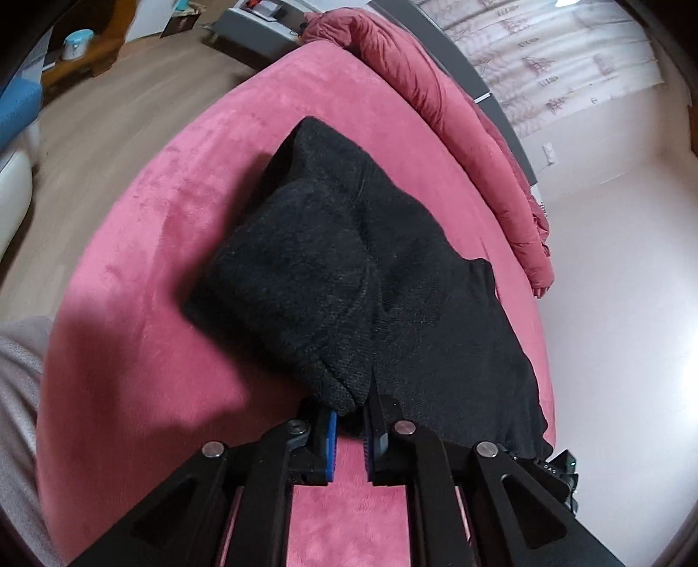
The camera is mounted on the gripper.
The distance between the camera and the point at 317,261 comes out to 0.109 m.
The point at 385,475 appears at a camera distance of 0.065 m.
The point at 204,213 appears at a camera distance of 0.140 m.
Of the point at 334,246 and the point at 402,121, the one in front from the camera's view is the point at 334,246.
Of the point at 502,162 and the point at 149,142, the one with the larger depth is the point at 502,162.
